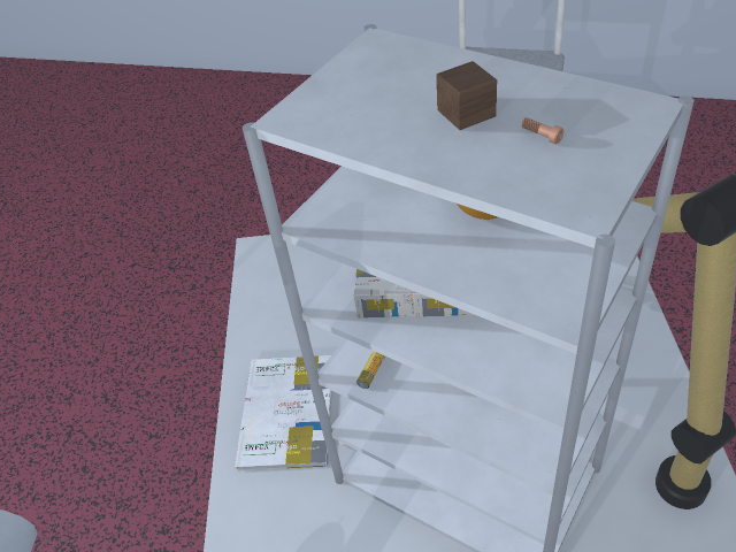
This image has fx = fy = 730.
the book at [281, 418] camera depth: 1270 mm
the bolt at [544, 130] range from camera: 640 mm
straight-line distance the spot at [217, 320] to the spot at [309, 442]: 1520 mm
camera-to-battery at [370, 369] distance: 970 mm
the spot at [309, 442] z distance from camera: 1230 mm
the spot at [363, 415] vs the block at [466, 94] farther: the spot at [363, 415]
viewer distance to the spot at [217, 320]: 2679 mm
